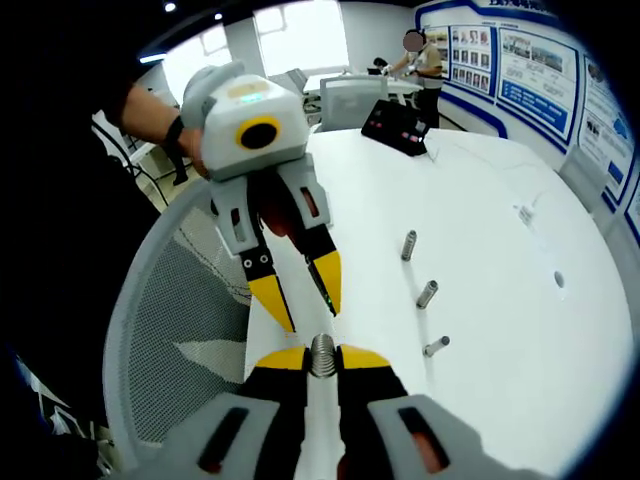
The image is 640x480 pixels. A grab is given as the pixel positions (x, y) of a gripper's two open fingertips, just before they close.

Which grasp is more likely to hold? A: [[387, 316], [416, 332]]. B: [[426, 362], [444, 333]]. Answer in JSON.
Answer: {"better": "B", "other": "misses"}

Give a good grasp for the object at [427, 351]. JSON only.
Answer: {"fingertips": [[415, 349], [454, 345]]}

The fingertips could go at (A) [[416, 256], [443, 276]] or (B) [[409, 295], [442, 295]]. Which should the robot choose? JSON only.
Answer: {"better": "B", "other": "misses"}

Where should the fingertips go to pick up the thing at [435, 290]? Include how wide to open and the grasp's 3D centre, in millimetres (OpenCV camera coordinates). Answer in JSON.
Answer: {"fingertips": [[411, 305], [439, 287]], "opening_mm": 48, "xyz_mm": [130, 62, 239]}

